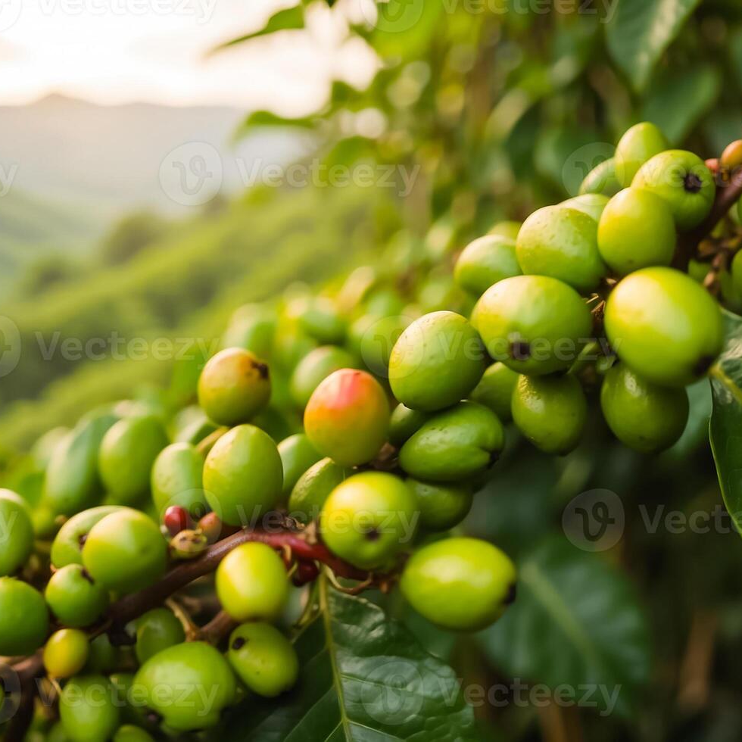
- Euclidean distance the green coffee cherry at [531, 323] to the yellow-green coffee cherry at [459, 583]: 36 mm.
- range to the yellow-green coffee cherry at [459, 583]: 120 mm.
- distance from camera to the green coffee cherry at [531, 323]: 114 mm.
- sensor-to-surface at [315, 637] distance: 142 mm.
- depth reading for the surface at [116, 623]: 134 mm.
